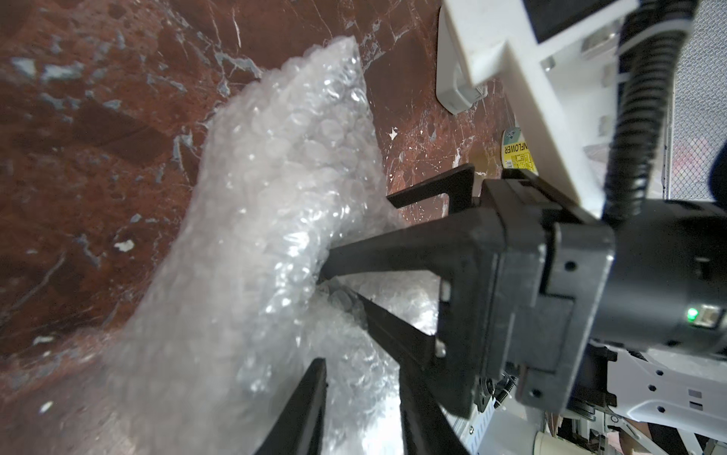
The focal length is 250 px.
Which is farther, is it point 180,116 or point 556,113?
point 180,116

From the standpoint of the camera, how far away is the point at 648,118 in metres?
0.074

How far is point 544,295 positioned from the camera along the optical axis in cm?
7.3

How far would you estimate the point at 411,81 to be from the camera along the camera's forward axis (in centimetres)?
27.5

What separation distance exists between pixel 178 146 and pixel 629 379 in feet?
1.574

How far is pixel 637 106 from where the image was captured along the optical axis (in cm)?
7.5

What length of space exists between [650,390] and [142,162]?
49.2 cm

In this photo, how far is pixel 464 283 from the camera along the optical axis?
0.242ft

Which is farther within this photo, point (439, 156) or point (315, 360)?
point (439, 156)

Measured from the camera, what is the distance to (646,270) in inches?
3.28

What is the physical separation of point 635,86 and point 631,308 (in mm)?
67

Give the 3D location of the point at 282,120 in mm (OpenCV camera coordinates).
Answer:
(-28, -35, 90)

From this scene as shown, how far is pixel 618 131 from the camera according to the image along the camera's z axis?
7.9 centimetres

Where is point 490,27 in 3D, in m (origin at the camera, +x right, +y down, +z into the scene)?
(0.042, -0.059, 0.082)

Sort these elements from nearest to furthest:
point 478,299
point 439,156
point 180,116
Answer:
1. point 478,299
2. point 180,116
3. point 439,156

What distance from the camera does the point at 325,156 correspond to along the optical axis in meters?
0.092

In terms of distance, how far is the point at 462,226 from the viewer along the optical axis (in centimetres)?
7.7

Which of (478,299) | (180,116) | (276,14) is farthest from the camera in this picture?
(276,14)

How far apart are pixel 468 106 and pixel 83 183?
0.352 m

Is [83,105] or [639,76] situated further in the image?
[83,105]

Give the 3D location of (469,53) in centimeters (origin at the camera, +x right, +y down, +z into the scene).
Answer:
(3.6, -5.4, 8.4)

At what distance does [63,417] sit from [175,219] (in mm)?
87
